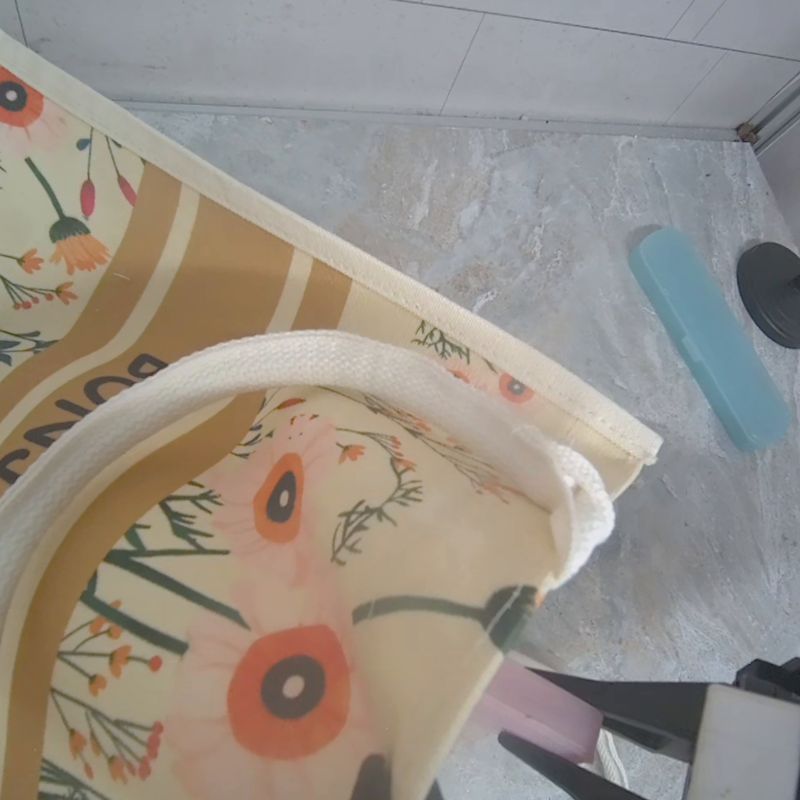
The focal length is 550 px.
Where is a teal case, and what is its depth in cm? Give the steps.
Pixel: (671, 271)
Opposite edges: (648, 234), (772, 443)
Size in pixels = √((772 − 648)² + (443 − 234)²) = 243 px
Actual size ≈ 22.3 cm
Depth = focal length × actual size ÷ size in pixels = 550 × 22.3 ÷ 243 = 50.5 cm
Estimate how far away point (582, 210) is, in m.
0.52
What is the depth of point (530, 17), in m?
0.43
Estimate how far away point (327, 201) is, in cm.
41.3
